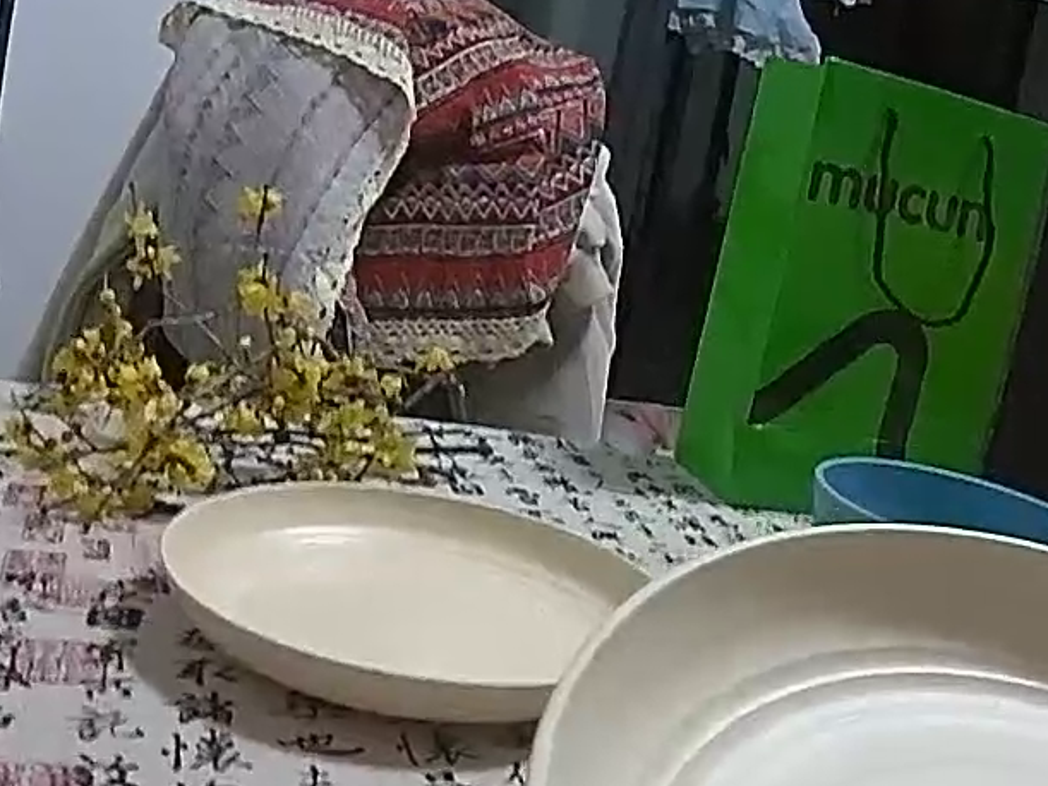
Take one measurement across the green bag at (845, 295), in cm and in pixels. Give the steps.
True span ≈ 20.0 cm
Edge pixels: (717, 267), (1015, 333)
Span in the image = sqrt((1015 - 717)^2 + (333 - 267)^2) = 305 px
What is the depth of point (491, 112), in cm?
124.0
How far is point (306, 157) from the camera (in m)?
1.13
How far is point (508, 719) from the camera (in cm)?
44.2
